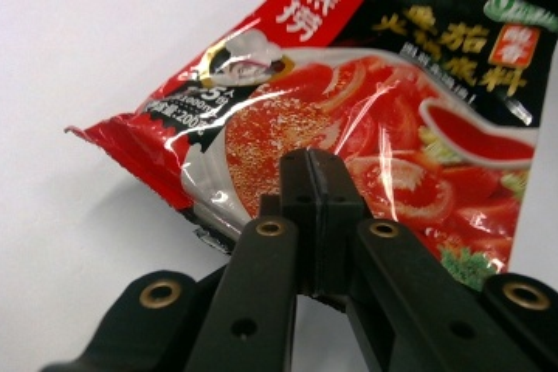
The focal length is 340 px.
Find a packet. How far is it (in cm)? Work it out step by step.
Pixel: (400, 82)
Edge pixels: (152, 94), (534, 149)
Span in the image = sqrt((534 - 152)^2 + (149 - 94)^2) = 386 px
Actual span ≈ 15.0 cm
Depth = focal length * actual span / span in the image = 340 * 15.0 / 386 = 13.2 cm
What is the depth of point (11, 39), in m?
0.192
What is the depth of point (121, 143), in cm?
10.4
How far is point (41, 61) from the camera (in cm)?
18.4
